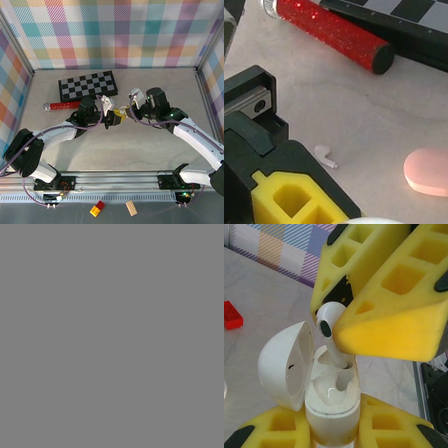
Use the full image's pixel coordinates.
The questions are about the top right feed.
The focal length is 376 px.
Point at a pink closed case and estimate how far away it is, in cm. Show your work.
Location: (436, 170)
Opposite edges: (434, 195), (438, 148)
Size in the image = √((438 - 434)² + (195 - 148)²) = 47 px
True size ≈ 4.3 cm
Depth = focal length × true size / size in the image = 376 × 4.3 / 47 = 34.4 cm
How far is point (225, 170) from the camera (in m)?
0.12
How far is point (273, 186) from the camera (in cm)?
12.2
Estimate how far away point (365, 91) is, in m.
0.44
